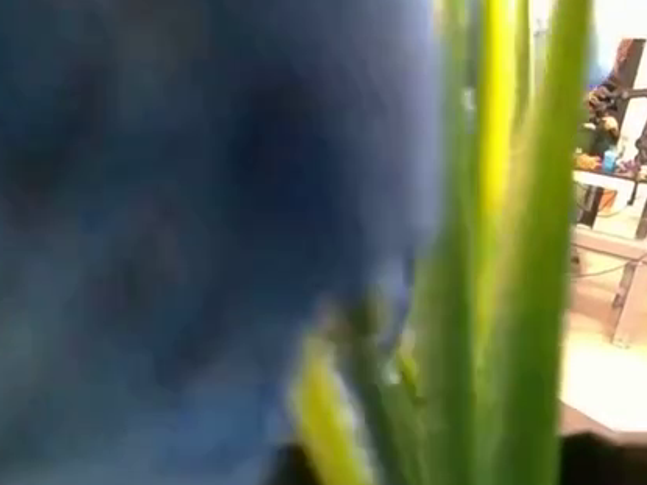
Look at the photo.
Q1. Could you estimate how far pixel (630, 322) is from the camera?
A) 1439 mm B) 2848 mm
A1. B

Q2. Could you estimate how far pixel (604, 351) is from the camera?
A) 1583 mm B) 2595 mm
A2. B

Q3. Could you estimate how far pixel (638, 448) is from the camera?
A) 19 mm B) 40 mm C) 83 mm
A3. B

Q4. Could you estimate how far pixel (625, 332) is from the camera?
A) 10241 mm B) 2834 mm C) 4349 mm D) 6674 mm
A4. B

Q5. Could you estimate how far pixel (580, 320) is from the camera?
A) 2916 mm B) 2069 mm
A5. A

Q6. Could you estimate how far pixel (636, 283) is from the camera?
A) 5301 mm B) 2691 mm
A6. B

